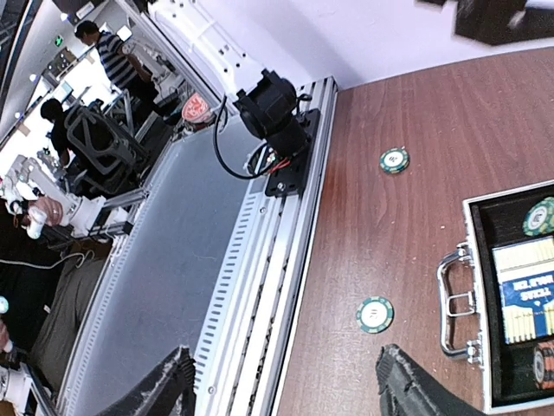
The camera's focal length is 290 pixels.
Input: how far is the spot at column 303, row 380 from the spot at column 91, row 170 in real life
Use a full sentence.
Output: The distance separating the spot at column 91, row 170 and the spot at column 303, row 380 is roughly 245.5 centimeters.
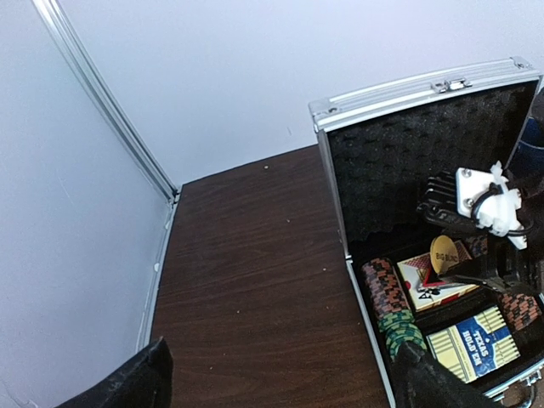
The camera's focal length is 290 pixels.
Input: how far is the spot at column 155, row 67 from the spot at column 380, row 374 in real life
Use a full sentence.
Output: The distance separating the spot at column 380, row 374 and the spot at column 155, row 67 is roughly 58.8 centimeters.
